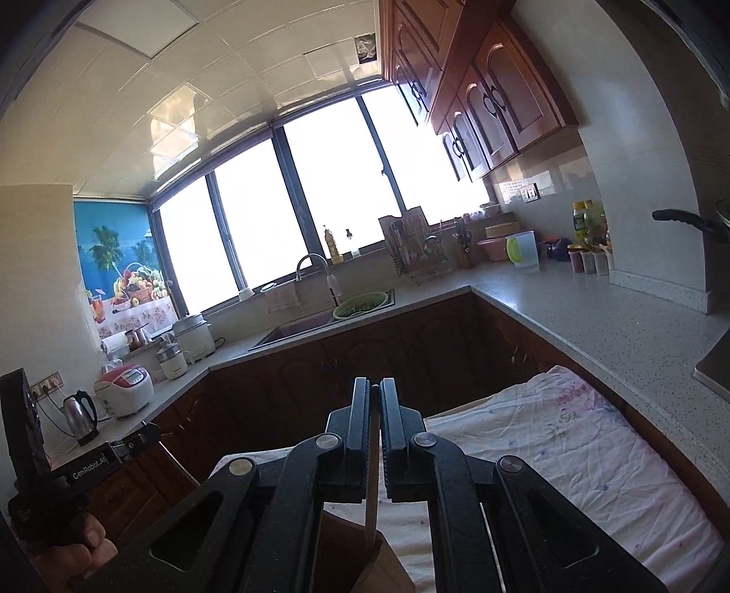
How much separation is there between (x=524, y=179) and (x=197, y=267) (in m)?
2.463

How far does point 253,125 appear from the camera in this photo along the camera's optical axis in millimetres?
1676

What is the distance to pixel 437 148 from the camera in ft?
5.525

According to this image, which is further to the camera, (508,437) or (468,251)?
(468,251)

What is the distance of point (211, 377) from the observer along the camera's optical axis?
1.381 metres

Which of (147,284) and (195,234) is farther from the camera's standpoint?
(195,234)

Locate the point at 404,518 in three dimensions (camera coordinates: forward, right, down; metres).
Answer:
(0.296, 0.045, 0.270)

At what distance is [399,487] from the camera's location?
6.7 centimetres

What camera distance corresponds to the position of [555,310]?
0.605m

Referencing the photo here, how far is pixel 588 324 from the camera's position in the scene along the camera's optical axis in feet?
1.555

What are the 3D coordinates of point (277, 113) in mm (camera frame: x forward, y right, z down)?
(1654, -712, -1520)

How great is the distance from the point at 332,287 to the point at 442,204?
95.1cm

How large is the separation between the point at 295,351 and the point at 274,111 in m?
1.767

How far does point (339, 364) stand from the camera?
4.310 ft

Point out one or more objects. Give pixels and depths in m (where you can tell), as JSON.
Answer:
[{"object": "holder", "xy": [346, 561]}, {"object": "cloth-covered table", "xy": [570, 447], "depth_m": 0.288}, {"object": "pale chopstick", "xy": [372, 492]}, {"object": "kettle", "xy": [82, 410]}, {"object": "speckled countertop", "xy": [593, 319], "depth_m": 0.480}]

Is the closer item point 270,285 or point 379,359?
point 379,359

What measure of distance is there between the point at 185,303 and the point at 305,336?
5.137 ft

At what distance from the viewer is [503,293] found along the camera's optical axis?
88.6cm
